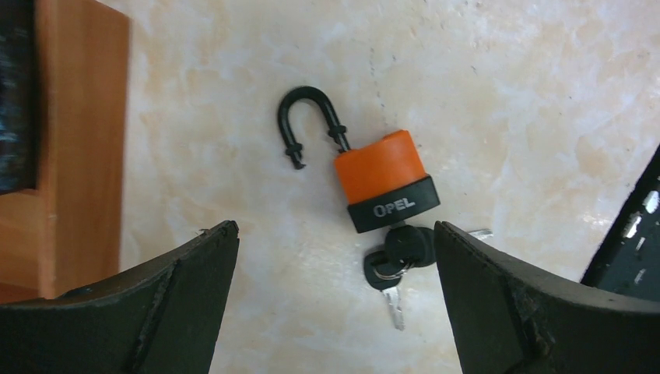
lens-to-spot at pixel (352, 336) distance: 21 cm
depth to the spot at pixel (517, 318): 8 cm
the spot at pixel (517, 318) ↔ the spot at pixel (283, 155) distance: 14 cm
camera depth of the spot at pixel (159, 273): 9 cm
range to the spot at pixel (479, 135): 18 cm
